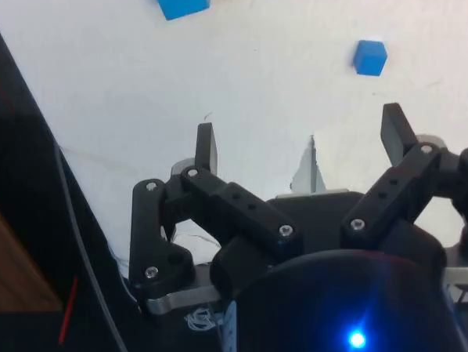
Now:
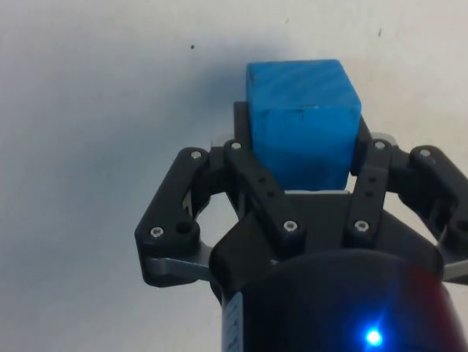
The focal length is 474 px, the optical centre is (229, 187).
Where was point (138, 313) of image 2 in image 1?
[161, 140]
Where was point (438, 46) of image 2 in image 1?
out of view
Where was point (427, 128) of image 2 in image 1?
out of view
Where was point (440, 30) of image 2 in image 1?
out of view
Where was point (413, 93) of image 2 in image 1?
out of view
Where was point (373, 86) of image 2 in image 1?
out of view
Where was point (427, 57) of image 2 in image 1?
out of view
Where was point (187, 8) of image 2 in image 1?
out of view
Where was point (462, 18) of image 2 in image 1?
out of view
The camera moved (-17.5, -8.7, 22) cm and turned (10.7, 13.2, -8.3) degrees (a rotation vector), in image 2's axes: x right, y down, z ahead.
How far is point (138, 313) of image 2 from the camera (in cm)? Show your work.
Match in image 1: (161, 140)
Lens distortion: small
Corrected for the turn = (161, 140) rotated by (-10.7, -13.2, 8.3) degrees = (46, 211)
Shift in y = 211 - 313 = -102 px
Pixels from centre = 211 - 187 = 24 px
Depth = (focal length * move down - pixels from centre * move ahead) / shift = (474 * (-8.7) - 24 * 22) / (-102) = (-4123.8 - 528) / (-102) = -4651.8 / (-102) = 45.6 cm
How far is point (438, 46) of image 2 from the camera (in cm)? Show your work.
Match in image 1: out of view, so can't triangulate
Estimated depth ~ 30.7 cm
